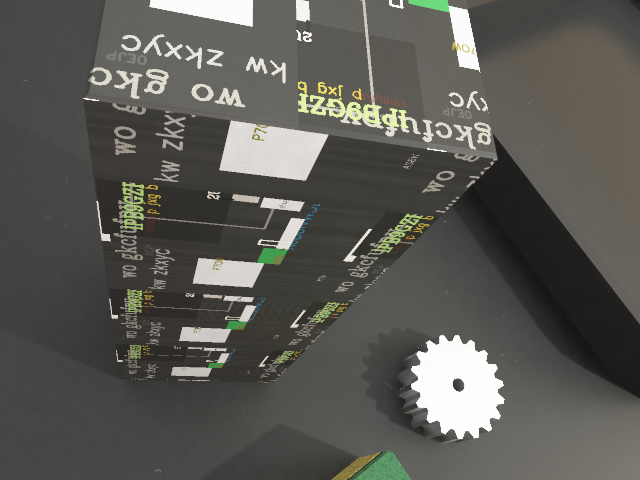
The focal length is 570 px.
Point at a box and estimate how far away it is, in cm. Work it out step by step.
Location: (269, 167)
Endpoints: (95, 191), (465, 191)
Size in pixels = 465 - 95 = 370 px
True size ~ 7.3 cm
Depth = focal length * true size / size in pixels = 570 * 7.3 / 370 = 11.2 cm
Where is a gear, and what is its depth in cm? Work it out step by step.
Location: (450, 389)
Endpoints: (431, 341), (469, 439)
Size in pixels = sqrt((469 - 431)**2 + (439 - 341)**2) = 105 px
True size ~ 5.0 cm
Depth = focal length * true size / size in pixels = 570 * 5.0 / 105 = 27.1 cm
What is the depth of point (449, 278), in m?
0.33
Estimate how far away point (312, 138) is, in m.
0.10
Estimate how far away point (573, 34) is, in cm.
46.4
